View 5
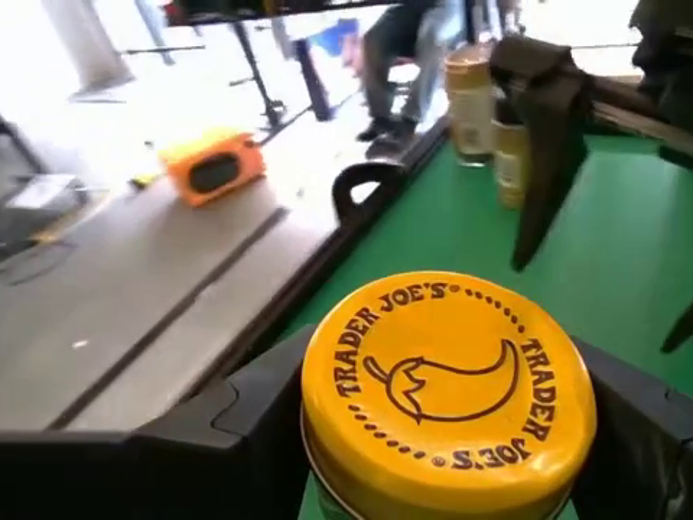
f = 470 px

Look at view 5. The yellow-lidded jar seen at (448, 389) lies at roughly 7 cm from the camera.
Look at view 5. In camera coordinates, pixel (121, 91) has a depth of 399 cm.
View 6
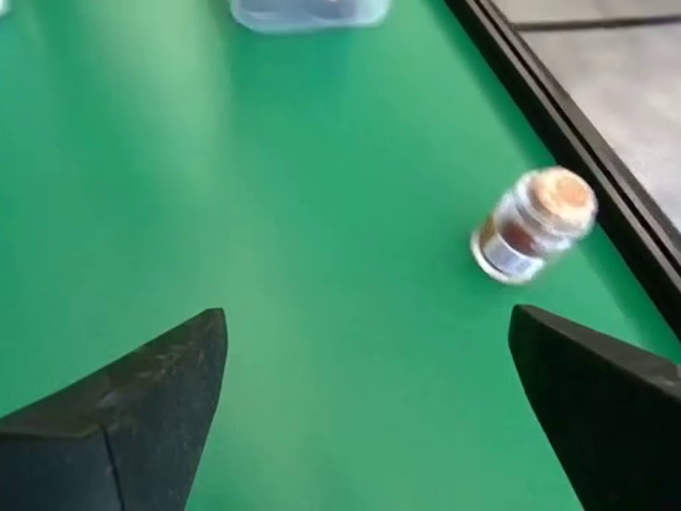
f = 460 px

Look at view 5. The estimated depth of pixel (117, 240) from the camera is 231 cm.
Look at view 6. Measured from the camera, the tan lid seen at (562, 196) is 22 cm away.
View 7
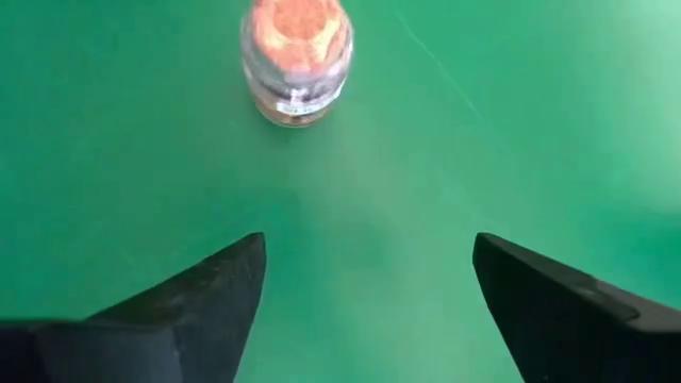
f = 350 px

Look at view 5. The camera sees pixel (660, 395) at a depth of 7 cm.
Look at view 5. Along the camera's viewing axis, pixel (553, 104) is 19 cm out.
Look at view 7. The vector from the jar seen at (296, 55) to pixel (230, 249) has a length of 6 cm.
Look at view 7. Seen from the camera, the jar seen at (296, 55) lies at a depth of 11 cm.
